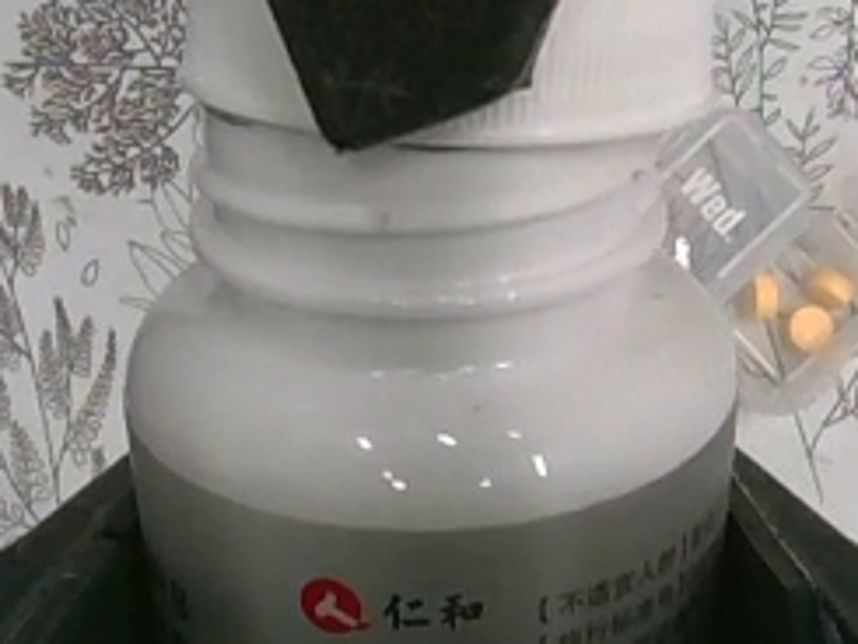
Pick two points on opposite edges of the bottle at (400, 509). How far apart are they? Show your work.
True size ≈ 4.6 cm
Edge pixels: (136, 499), (721, 523)
Apparent size = √((721 − 136)² + (523 − 499)²) = 585 px
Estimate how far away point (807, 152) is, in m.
0.309
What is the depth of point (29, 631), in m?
0.091
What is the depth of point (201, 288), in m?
0.106
